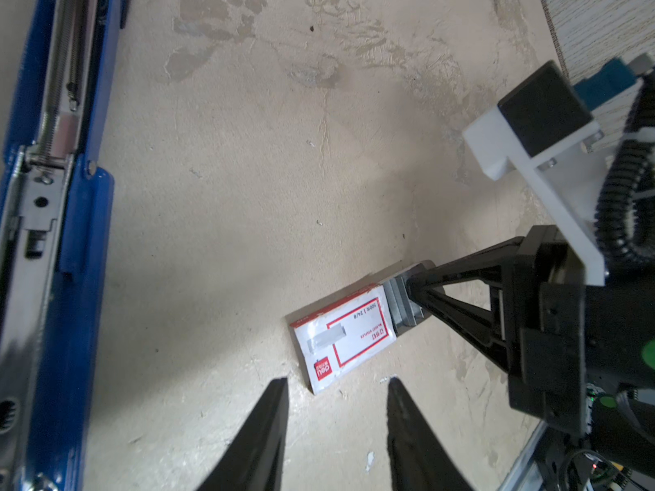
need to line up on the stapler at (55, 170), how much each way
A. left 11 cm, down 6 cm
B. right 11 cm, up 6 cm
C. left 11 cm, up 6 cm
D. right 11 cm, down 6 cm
C.
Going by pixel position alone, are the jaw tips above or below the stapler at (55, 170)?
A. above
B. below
B.
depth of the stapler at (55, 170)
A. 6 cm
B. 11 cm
B.
